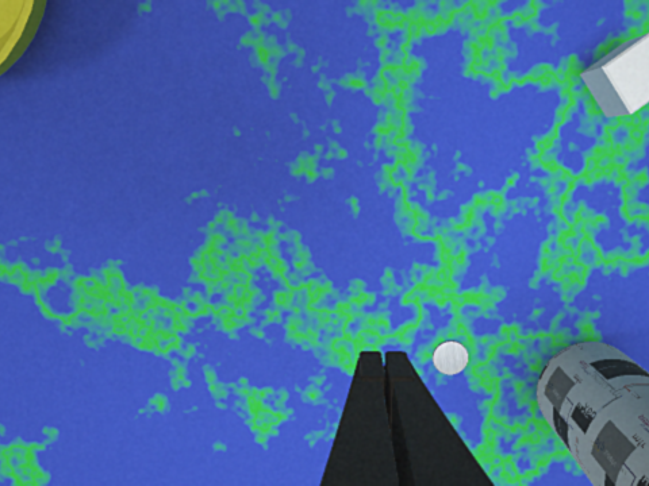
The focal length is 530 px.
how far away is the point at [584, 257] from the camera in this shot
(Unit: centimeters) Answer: I'd estimate 26.5 cm.
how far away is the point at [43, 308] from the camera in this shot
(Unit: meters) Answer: That's 0.284 m.
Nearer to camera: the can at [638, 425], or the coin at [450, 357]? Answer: the can
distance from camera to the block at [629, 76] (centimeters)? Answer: Depth: 22.5 cm.
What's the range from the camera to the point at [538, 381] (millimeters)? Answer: That's 272 mm.
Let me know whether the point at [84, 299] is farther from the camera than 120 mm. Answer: Yep.
